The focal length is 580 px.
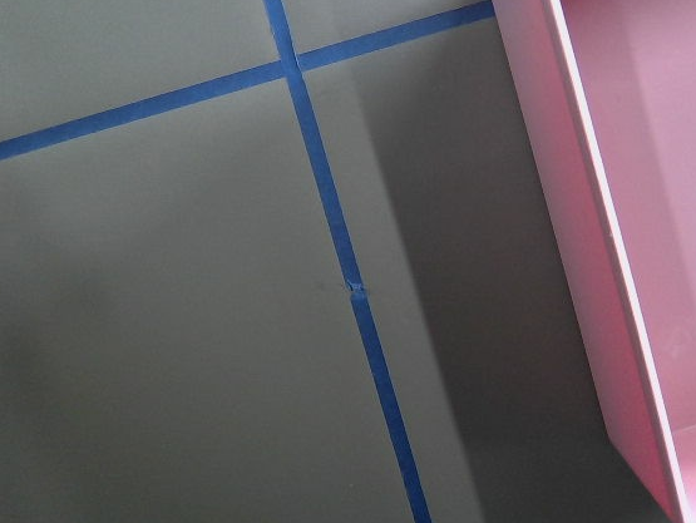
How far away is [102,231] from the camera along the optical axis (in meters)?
0.35

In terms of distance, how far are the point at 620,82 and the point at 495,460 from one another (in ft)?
0.77

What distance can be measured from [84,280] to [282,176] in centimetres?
13.3

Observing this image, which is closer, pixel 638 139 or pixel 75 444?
pixel 638 139

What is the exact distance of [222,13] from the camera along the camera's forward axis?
33.2cm

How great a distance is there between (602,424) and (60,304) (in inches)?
13.15

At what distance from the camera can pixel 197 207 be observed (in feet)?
1.13

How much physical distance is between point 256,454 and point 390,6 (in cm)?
27.6

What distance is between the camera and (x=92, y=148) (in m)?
0.34

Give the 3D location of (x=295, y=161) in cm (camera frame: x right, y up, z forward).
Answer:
(-3.1, 5.8, 34.0)

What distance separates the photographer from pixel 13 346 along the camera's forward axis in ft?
1.16

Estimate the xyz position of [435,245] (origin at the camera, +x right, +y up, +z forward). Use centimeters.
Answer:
(5.2, 1.0, 34.4)

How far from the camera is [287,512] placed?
0.36m

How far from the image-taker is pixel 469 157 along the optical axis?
338 millimetres

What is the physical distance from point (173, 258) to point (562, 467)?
267 millimetres

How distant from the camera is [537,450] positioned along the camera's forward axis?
0.35 metres

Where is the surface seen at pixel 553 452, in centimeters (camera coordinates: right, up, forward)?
(12.6, -11.7, 35.5)

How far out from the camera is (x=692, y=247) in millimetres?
339

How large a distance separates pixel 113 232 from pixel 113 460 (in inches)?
5.48
